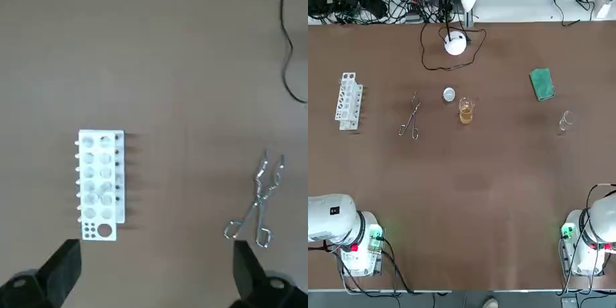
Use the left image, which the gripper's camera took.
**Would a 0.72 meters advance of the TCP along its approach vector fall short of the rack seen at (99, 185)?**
nope

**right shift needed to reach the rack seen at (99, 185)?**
nope

